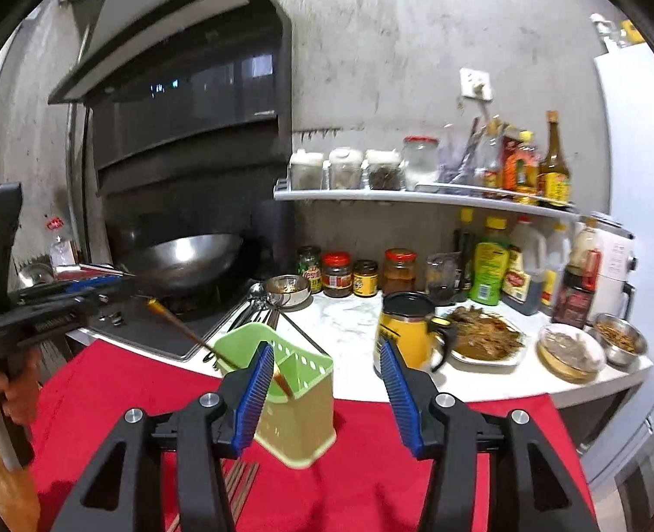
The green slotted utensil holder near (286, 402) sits 21.9 cm from the camera.
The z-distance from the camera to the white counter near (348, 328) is 58.1 cm.
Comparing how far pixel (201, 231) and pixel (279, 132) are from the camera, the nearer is pixel (279, 132).
